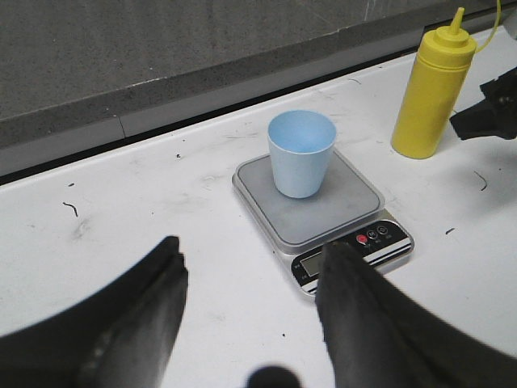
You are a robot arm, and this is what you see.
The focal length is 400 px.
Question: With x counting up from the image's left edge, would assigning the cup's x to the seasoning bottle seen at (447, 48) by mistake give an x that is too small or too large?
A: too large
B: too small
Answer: B

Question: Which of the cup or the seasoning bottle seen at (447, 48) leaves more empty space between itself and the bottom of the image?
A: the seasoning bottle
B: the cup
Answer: A

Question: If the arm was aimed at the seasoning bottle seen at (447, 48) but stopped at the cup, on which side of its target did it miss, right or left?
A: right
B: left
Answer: B

